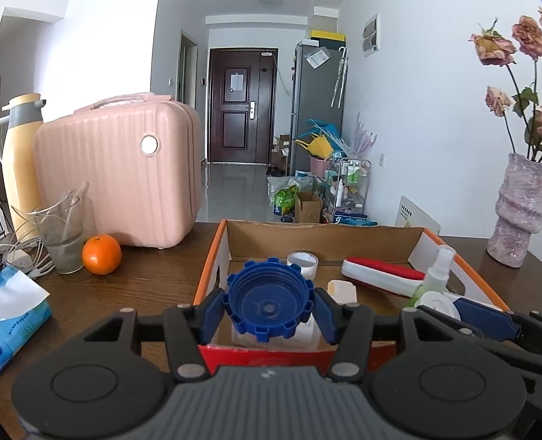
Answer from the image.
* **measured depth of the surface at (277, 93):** 4263 millimeters
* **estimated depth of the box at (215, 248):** 297 millimeters
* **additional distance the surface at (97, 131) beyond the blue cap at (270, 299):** 163 millimeters
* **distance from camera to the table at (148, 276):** 349 millimeters
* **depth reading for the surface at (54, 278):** 309 millimeters
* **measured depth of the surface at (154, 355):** 227 millimeters
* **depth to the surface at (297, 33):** 3747 millimeters
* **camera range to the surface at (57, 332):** 220 millimeters
